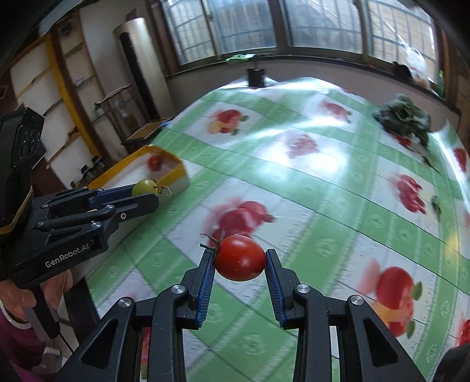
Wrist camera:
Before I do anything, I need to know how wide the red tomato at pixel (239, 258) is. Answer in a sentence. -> It's about 3.1 cm across.
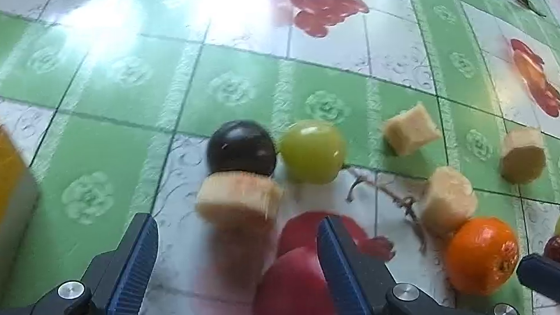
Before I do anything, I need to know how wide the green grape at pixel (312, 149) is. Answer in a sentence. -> It's about 2.8 cm across.
